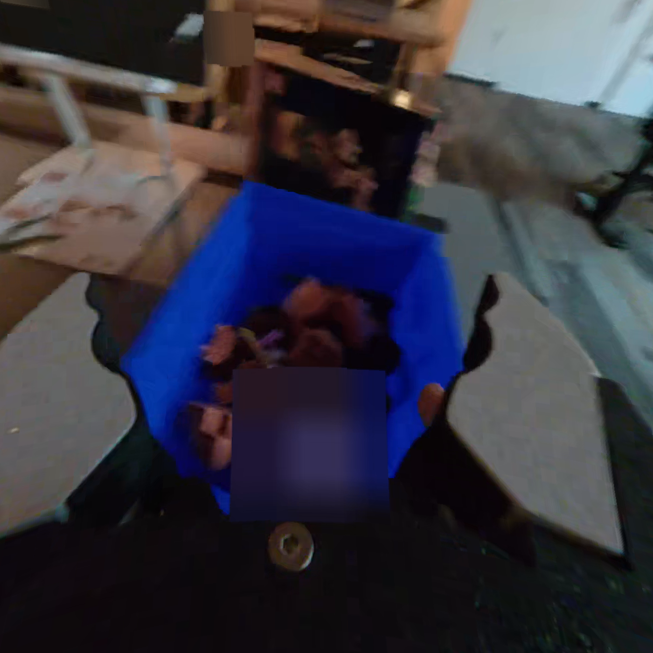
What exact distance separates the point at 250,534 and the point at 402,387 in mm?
314

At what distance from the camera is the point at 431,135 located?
0.393 metres

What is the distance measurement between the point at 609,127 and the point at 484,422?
479.4 centimetres

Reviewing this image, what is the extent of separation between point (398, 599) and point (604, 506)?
0.123 feet

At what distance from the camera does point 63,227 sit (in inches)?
17.14

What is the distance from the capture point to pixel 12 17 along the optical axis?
0.367 m

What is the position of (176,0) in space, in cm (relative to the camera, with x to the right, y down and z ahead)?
(-16.2, -35.2, 35.5)

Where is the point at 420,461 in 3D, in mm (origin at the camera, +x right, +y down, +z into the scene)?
(24, 34, 105)

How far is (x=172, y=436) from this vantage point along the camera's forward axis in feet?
0.962

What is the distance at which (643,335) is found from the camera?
5.322 feet

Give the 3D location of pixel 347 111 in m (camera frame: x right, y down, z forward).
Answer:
(0.024, -0.254, 0.419)

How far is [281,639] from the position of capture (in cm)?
4.6

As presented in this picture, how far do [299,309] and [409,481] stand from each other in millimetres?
287

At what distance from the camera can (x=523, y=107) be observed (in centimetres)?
362.0

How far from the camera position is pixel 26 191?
0.461 meters

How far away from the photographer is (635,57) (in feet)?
11.908
